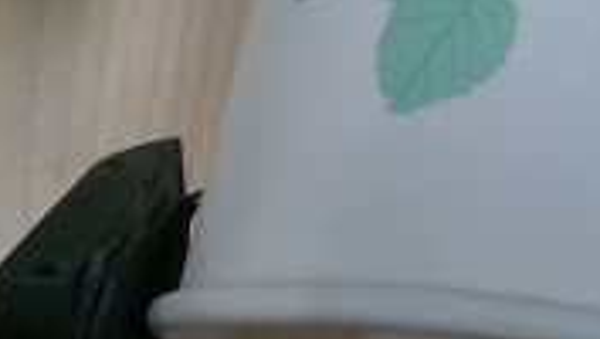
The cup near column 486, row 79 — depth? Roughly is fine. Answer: Approx. 5 cm
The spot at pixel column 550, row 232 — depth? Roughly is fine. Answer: Approx. 5 cm
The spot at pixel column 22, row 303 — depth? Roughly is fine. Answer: Approx. 7 cm
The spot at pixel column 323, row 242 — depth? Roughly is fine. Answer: Approx. 5 cm
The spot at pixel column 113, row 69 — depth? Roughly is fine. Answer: Approx. 20 cm
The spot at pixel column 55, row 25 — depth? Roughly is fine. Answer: Approx. 20 cm
